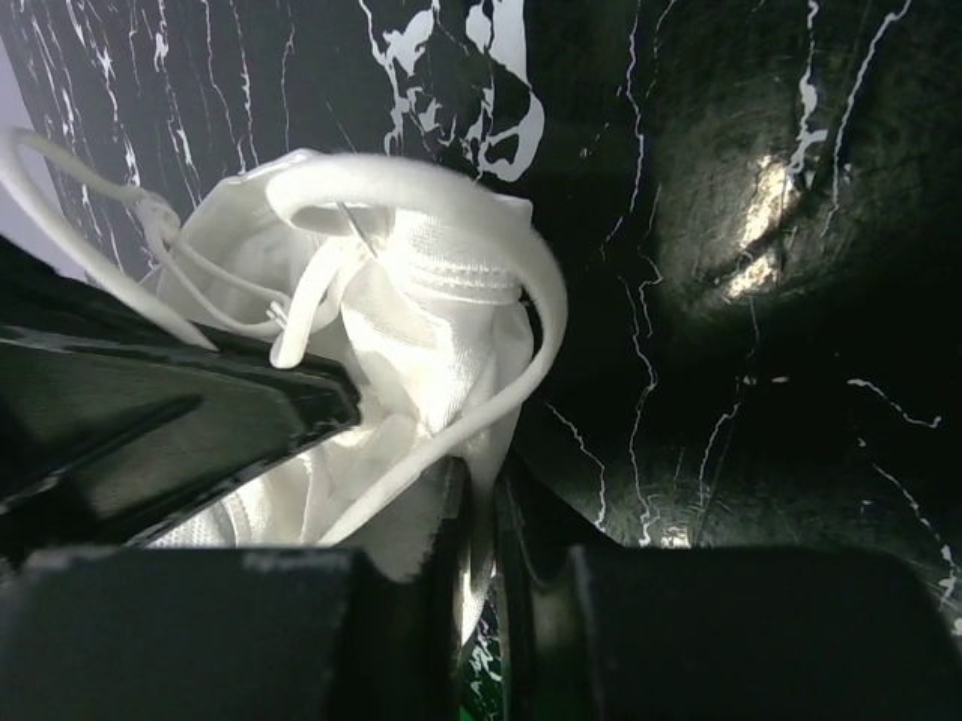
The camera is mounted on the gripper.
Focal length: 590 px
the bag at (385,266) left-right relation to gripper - left
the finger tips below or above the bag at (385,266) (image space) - below
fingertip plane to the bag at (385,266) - 1.3 cm
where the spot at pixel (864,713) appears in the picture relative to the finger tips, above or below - below
